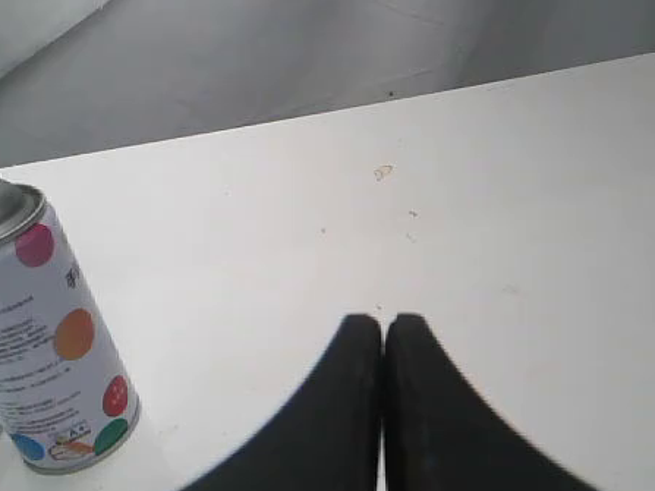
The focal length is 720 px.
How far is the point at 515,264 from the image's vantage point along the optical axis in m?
0.430

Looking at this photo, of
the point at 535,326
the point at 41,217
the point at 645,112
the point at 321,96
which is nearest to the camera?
the point at 41,217

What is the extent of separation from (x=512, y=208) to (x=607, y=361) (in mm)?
148

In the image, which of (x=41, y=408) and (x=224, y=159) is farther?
(x=224, y=159)

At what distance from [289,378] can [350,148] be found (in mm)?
253

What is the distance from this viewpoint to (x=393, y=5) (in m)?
0.924

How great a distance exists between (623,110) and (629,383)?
292 mm

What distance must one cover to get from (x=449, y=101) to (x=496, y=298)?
27.4 centimetres

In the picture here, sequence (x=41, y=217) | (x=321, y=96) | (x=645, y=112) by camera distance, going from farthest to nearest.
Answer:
(x=321, y=96)
(x=645, y=112)
(x=41, y=217)

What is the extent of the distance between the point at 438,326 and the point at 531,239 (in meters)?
0.094

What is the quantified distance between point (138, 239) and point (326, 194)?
5.49 inches

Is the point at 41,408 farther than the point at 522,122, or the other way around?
the point at 522,122

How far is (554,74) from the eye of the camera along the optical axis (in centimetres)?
63.9

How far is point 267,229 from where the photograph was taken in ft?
1.685

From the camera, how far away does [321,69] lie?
96.4 centimetres

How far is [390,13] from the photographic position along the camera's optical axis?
931 mm

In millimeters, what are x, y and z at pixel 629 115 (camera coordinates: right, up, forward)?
(237, 102, 551)

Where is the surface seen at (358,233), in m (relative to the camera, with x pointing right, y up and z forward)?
(0.021, 0.008, 0.488)

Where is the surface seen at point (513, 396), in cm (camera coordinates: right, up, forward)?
(9.0, -7.3, 34.9)

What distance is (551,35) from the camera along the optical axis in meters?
0.968

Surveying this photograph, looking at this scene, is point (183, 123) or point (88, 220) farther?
point (183, 123)

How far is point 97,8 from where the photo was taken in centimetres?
88.5

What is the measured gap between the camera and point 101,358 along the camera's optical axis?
356 millimetres
